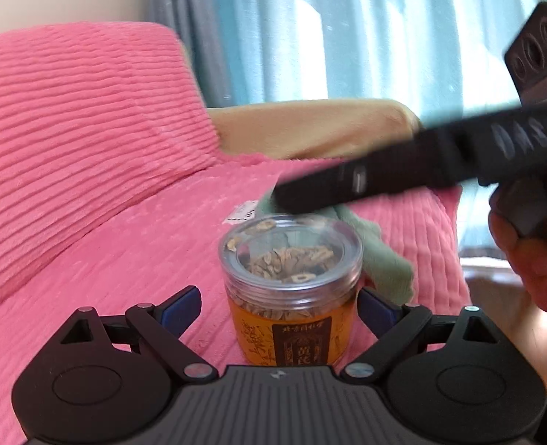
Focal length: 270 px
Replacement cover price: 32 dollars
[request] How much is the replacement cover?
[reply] The replacement cover costs 32 dollars.
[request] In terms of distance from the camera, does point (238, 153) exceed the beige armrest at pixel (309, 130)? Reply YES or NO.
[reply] YES
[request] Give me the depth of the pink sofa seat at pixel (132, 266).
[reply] 12 in
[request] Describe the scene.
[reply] A clear-topped container with an orange and dark lower part sits on a ribbed pink seat, with a greenish cloth-like item behind it. Black gripper parts are at the bottom, and a blurry dark object with part of a hand comes in from the right. A beige armrest and light blue curtains are in the background.
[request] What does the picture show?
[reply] It shows a black gripper in front of a see-through container on a pink seat, with a dark object and a hand at the right.
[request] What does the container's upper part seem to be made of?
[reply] It seems to be made of clear plastic or glass.
